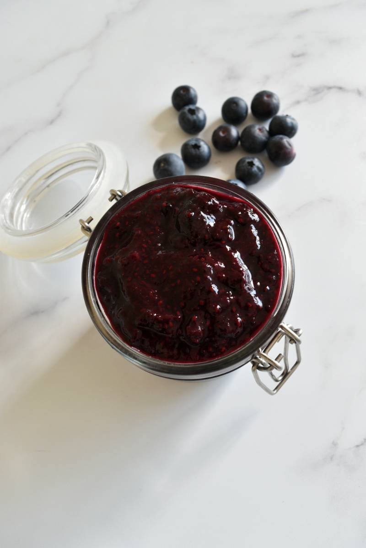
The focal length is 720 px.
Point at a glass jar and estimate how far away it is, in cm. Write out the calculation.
Pixel: (223, 361)
Opposite edges: (96, 226), (296, 366)
Size in pixels = √((296 − 96)² + (366 − 226)²) = 244 px
True size ≈ 11.6 cm
Depth = focal length × true size ÷ size in pixels = 720 × 11.6 ÷ 244 = 34.2 cm
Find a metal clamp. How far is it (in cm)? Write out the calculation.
Pixel: (276, 362)
Opposite edges: (263, 388), (293, 328)
Size in pixels = √((293 − 263)² + (388 − 328)²) = 67 px
True size ≈ 3.2 cm
Depth = focal length × true size ÷ size in pixels = 720 × 3.2 ÷ 67 = 34.4 cm
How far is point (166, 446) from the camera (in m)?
0.391
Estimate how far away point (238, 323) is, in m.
0.327
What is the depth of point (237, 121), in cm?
47.1
